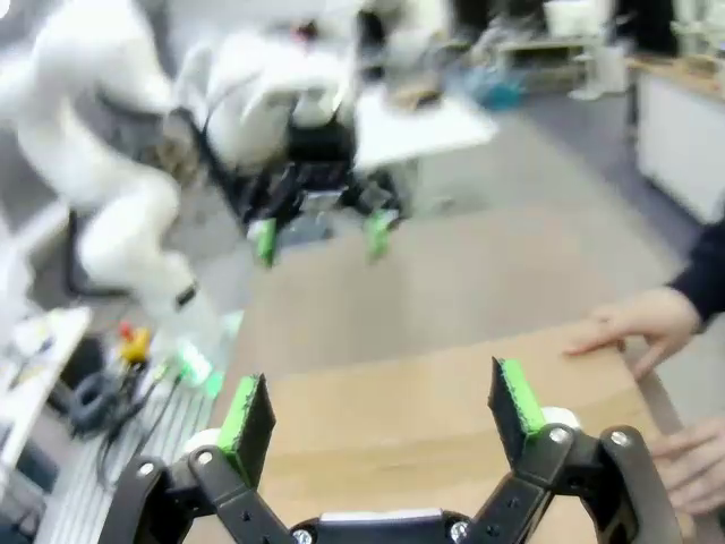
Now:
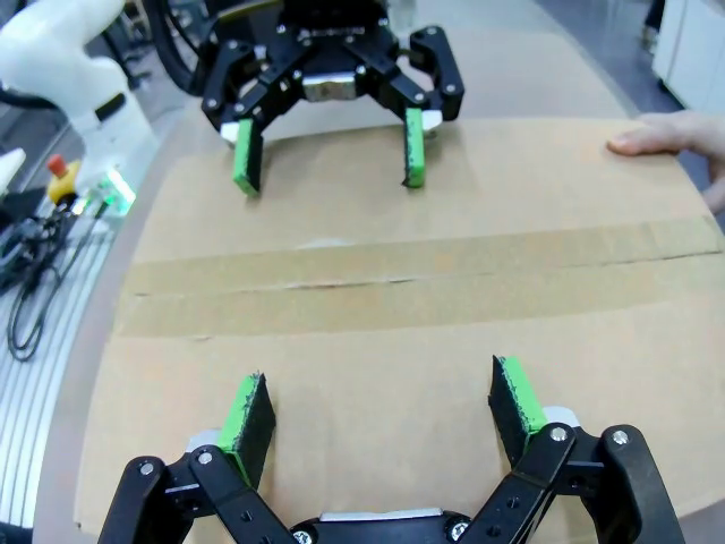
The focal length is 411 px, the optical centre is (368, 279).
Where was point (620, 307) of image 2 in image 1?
hidden
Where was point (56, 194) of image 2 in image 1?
[129, 356]
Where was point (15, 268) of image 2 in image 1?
[98, 416]
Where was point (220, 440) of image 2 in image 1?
on the gripper
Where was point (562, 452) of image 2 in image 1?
on the gripper
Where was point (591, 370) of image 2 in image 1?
hidden
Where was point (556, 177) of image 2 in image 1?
hidden
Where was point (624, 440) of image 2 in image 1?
on the gripper
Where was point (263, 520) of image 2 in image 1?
on the gripper
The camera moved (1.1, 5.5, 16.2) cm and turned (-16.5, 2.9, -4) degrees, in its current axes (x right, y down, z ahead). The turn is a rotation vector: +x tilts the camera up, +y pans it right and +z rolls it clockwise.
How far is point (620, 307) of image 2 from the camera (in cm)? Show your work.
In image 1: hidden, so can't triangulate
Estimated depth ≈ 15.1 cm
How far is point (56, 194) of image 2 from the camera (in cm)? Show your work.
In image 1: (129, 356)
Lens distortion: too large to triangulate
Estimated depth ≈ 55.0 cm
